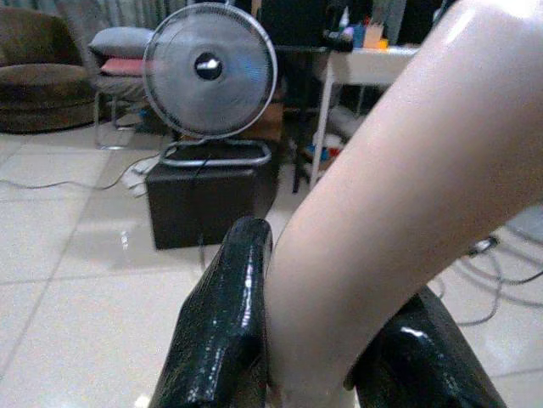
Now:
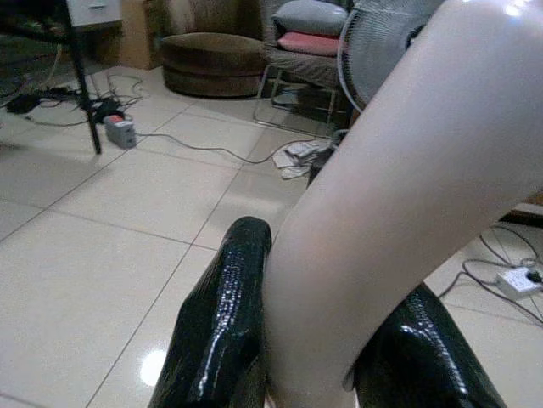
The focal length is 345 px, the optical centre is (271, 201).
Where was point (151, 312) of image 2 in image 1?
[15, 353]
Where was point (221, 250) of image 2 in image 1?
on the gripper
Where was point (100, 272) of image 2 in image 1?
out of view
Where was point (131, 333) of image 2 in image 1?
out of view
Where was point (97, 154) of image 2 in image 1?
out of view
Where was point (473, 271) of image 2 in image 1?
hidden
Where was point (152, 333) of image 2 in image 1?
[20, 371]
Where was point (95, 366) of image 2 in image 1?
out of view
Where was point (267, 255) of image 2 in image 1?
on the gripper
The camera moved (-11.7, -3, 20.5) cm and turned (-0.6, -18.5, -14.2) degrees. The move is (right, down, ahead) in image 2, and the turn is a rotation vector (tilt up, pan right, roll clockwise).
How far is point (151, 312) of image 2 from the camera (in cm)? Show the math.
Match in image 1: (15, 353)
Lens distortion: small
Without the rotation = (15, 353) rotated by (0.6, 18.5, 14.2) degrees = (136, 280)
Parallax in y = 280 − 312 = -32 px
Pixels from centre = 280 − 201 = 79 px
Depth = (focal length × move down − pixels from centre × move ahead) / parallax = (345 × (-3) − 79 × 20.5) / (-32) = (-1035 − 1619.5) / (-32) = -2654.5 / (-32) = 83.0 cm
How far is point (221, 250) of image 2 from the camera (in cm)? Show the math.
Match in image 1: it moves with the camera, so can't triangulate
Estimated depth ≈ 7.0 cm
